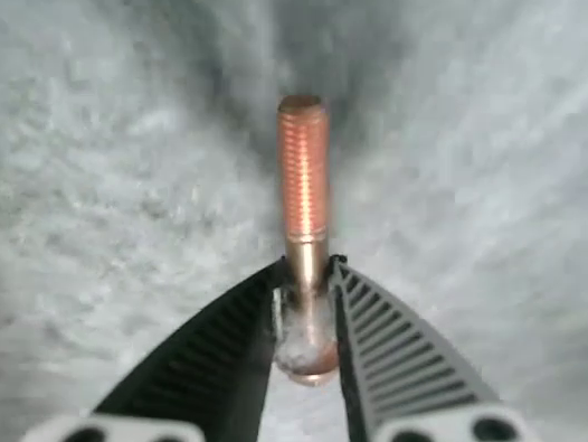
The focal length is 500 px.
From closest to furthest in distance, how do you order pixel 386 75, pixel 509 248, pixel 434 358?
pixel 434 358
pixel 386 75
pixel 509 248

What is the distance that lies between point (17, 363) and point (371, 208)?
0.461 feet

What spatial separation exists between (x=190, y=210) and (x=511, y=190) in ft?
0.279

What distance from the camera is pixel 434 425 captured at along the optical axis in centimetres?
7.4

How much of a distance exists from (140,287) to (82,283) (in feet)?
0.062

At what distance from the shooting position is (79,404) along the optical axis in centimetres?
19.3

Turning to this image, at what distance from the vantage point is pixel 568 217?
0.127 m

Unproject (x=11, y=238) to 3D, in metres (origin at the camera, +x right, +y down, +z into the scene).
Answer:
(-0.085, 0.005, 0.156)

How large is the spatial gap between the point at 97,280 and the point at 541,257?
130mm

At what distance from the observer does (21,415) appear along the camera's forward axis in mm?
202

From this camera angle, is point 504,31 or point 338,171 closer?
point 504,31

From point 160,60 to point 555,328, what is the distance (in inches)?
5.14

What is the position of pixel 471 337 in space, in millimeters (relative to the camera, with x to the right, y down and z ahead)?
(53, 35, 152)

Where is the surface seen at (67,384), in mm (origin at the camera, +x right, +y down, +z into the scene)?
(-81, 59, 188)

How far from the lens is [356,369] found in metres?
0.092

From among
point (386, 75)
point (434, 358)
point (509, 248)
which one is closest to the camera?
point (434, 358)

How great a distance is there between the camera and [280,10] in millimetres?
108

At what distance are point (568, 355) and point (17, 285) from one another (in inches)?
6.78

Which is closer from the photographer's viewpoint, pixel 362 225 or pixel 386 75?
pixel 386 75

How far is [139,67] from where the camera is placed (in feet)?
0.396

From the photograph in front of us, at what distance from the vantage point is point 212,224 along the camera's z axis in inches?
5.61

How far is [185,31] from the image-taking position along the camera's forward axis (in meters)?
0.114
